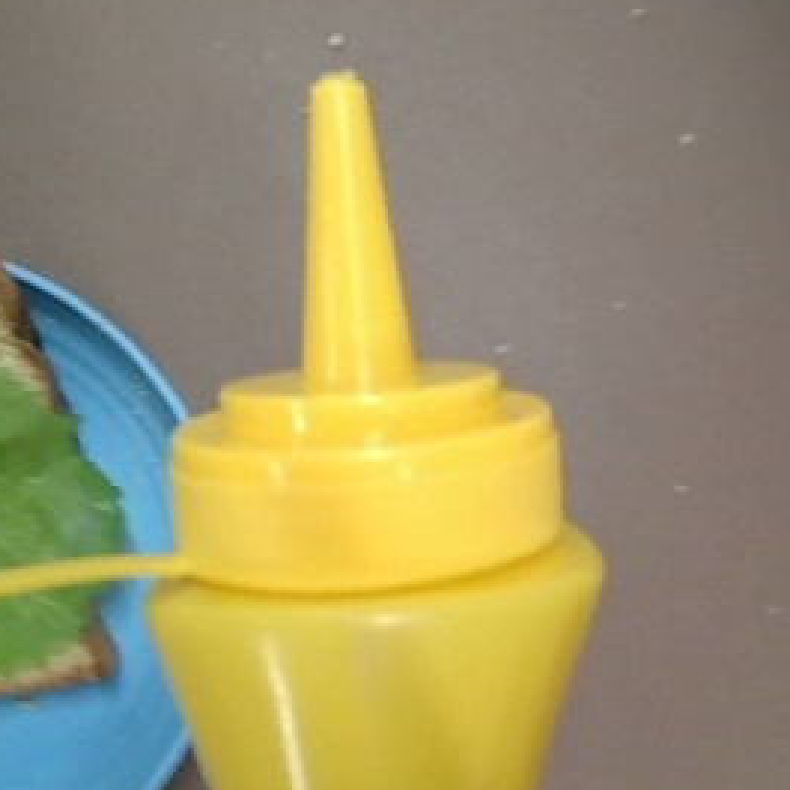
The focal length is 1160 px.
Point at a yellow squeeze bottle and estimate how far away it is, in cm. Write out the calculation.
Position in the image: (377, 606)
Endpoints: (158, 586), (561, 695)
Span in pixels = sqrt((561 - 158)**2 + (695 - 586)**2) = 417 px
Actual span ~ 3.9 cm
Depth = focal length * actual span / span in pixels = 1160 * 3.9 / 417 = 10.8 cm
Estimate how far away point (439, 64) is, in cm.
38.8
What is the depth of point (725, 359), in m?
0.39
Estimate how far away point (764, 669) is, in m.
0.39
